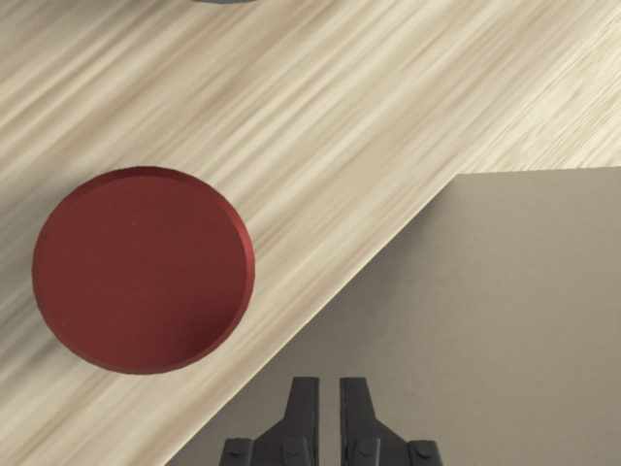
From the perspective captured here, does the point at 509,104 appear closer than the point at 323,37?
No

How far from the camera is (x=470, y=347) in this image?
2.109ft

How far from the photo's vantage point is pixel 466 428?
0.542 metres

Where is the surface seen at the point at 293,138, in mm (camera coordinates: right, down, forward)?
(-8, -47, 228)

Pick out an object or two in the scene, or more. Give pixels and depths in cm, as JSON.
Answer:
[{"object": "can", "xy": [143, 270], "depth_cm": 18.1}]

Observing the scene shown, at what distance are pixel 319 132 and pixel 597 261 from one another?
1.738 ft

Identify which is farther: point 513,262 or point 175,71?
point 513,262

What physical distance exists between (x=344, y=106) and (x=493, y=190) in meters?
0.803

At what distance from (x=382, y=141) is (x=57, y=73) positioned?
0.153 meters

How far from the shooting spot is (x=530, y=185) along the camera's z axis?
0.865 meters

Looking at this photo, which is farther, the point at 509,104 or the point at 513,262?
the point at 513,262

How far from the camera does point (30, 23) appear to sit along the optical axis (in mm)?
193

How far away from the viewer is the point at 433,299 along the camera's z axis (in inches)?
31.37

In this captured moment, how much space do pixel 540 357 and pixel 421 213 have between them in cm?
60.4

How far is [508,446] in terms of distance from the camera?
48.7cm

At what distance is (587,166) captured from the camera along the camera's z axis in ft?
4.221

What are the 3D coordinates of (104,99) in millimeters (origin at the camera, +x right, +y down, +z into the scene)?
(-91, -59, 204)

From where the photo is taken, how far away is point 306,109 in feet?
0.748
